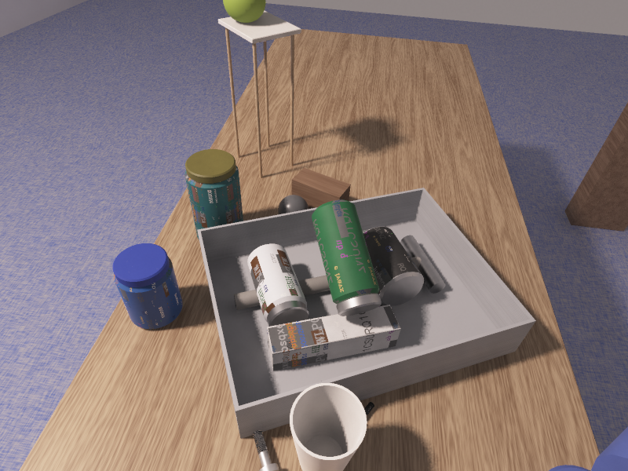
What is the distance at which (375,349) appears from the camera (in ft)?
1.992

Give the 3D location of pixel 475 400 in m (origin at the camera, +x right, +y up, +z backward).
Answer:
(0.211, -0.217, -0.564)

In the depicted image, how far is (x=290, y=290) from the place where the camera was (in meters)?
0.600

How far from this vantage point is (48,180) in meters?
2.211

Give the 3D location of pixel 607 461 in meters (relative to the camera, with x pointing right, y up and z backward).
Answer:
(0.236, -0.181, -0.346)

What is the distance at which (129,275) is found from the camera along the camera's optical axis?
0.553 metres

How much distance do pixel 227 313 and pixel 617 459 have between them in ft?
1.581

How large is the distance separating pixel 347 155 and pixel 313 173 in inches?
7.39

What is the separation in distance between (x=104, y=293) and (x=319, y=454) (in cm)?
146.9

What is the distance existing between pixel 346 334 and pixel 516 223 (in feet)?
1.497

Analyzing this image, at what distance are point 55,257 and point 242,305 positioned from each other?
1.557m

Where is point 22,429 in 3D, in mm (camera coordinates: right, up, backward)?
(-895, -594, -1321)

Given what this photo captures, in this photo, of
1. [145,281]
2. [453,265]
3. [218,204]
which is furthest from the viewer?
[453,265]

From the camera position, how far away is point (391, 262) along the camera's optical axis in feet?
2.081

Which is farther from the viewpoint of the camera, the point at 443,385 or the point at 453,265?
the point at 453,265

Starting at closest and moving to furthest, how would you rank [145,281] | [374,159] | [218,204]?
[145,281]
[218,204]
[374,159]

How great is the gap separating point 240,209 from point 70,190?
71.75 inches

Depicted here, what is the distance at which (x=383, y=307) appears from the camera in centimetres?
60.8

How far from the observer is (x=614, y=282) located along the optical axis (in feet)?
6.118

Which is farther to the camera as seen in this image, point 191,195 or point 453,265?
point 453,265

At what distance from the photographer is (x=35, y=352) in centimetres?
151.0

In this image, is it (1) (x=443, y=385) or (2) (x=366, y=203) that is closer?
(1) (x=443, y=385)

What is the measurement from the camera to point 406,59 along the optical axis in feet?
4.594
